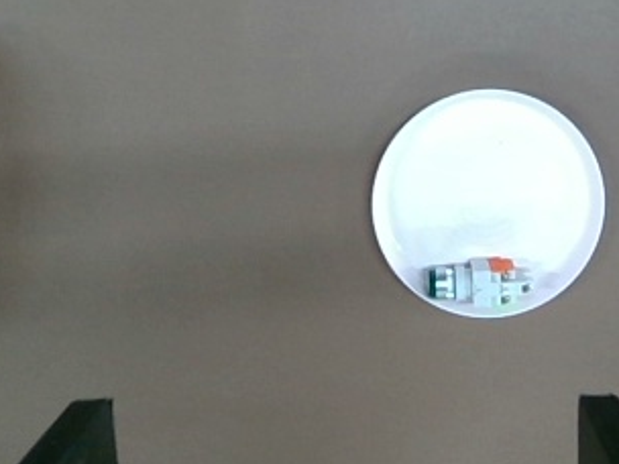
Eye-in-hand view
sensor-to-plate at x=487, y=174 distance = 64.1 centimeters.
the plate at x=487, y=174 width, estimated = 18.4 centimeters.
